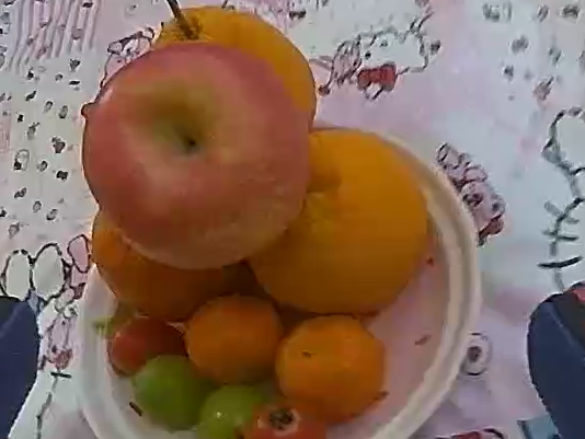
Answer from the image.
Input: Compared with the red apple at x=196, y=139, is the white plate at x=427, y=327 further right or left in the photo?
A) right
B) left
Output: A
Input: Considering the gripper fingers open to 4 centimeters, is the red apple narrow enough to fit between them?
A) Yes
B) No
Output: B
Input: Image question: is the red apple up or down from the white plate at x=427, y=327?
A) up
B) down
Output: A
